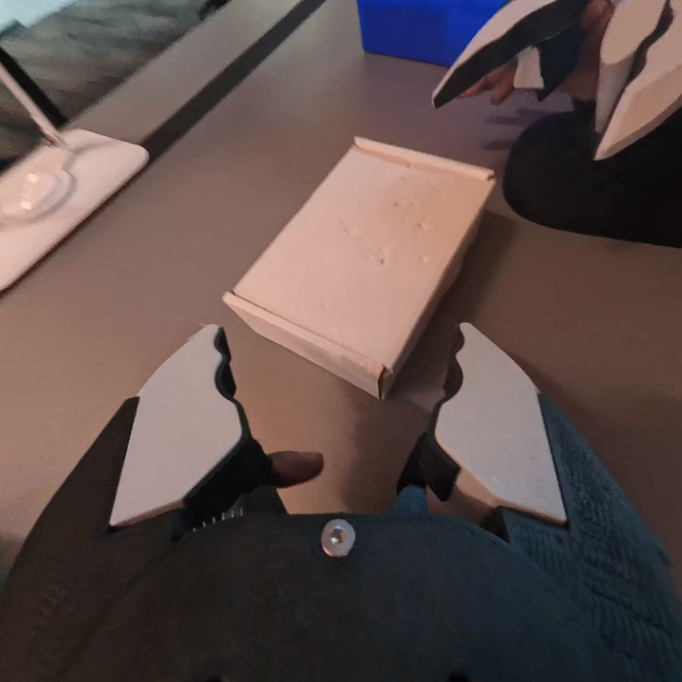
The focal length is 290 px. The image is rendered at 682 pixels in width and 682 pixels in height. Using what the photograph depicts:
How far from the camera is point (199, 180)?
30.6 cm

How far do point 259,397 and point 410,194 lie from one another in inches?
6.64

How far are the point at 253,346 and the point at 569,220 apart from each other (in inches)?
10.09

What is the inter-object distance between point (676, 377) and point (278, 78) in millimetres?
506

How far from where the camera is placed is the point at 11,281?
0.888 ft

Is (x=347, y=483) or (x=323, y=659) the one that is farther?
(x=347, y=483)

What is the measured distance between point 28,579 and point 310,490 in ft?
0.44

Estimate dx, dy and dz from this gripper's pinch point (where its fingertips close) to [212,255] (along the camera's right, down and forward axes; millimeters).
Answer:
(-115, -67, 115)

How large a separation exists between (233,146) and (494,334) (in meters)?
0.34

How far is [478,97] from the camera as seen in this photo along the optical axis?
12.04 inches

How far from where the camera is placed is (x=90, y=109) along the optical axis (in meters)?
0.40

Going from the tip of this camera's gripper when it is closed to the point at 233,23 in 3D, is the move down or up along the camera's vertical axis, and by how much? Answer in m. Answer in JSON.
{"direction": "up", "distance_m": 0.507}

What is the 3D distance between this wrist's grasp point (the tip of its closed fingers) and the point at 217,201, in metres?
0.23

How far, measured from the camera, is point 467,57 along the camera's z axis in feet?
0.56

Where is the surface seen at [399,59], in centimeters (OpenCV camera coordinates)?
(7.3, -35.1, 35.7)

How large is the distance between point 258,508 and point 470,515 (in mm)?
47

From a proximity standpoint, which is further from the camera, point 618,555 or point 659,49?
point 659,49

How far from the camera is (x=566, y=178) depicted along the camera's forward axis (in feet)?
0.71

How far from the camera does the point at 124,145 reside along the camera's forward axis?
0.35m

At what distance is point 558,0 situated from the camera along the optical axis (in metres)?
0.15

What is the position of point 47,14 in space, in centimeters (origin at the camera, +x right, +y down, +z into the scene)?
(-293.8, -327.2, 286.7)

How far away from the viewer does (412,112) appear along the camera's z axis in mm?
309

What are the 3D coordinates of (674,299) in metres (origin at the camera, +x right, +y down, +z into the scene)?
(0.221, -0.027, 0.190)

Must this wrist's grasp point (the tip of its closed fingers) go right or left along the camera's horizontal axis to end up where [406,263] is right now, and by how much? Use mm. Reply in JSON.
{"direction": "right", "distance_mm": 38}

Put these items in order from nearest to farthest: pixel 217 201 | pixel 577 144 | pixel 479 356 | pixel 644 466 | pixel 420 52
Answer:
pixel 479 356, pixel 644 466, pixel 577 144, pixel 217 201, pixel 420 52

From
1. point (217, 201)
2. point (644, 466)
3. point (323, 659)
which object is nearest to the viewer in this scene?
point (323, 659)

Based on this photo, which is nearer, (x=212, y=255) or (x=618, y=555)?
(x=618, y=555)
